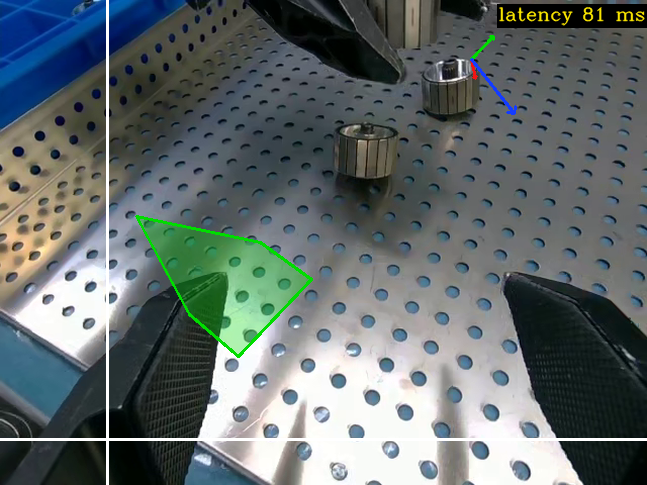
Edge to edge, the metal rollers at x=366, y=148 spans 3cm.
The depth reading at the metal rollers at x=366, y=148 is 21cm.
